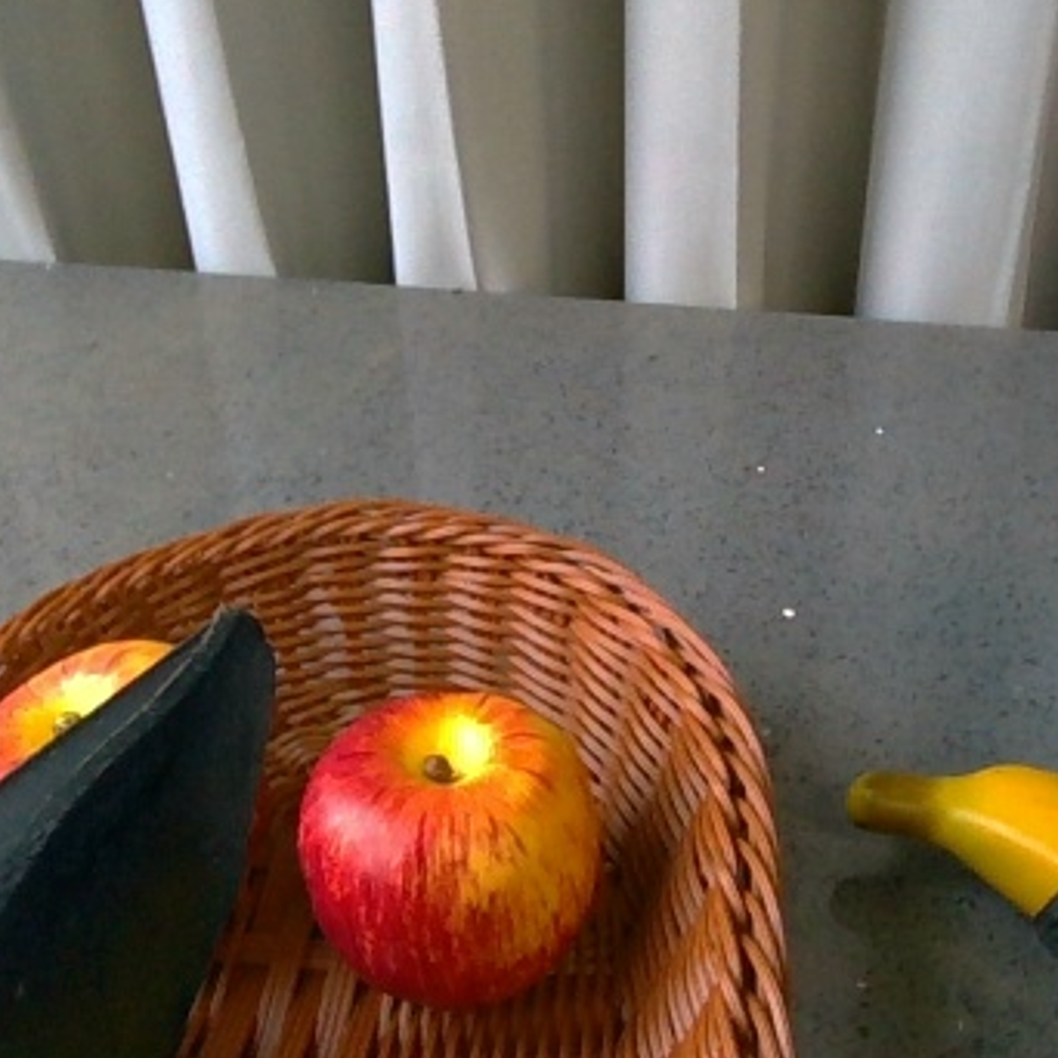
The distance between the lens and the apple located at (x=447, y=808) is 28.6 cm.
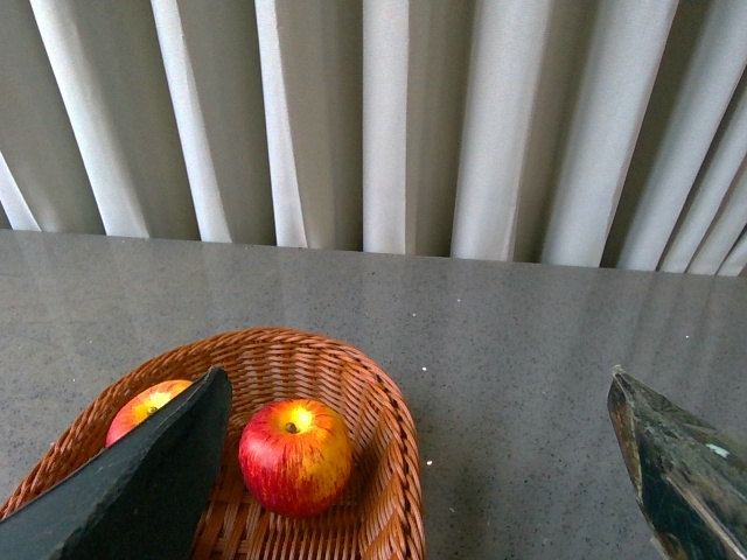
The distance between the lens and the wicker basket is 40.5 cm.
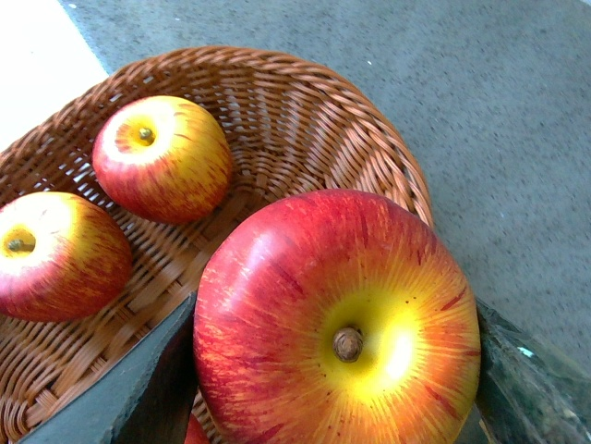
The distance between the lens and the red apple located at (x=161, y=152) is 19.1 cm.
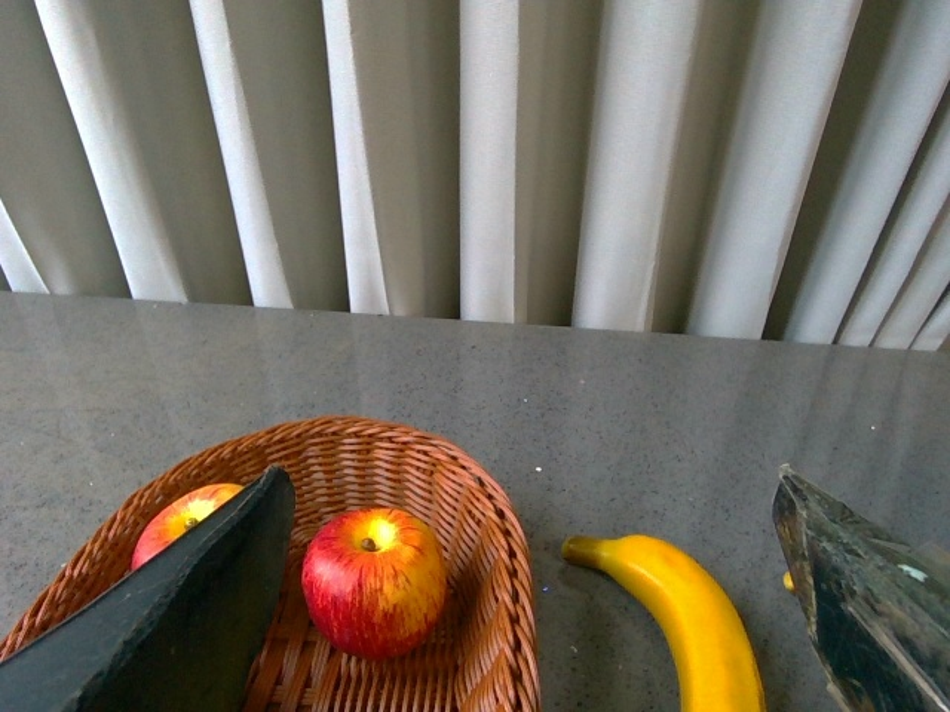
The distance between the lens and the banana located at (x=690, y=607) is 32.7 cm.
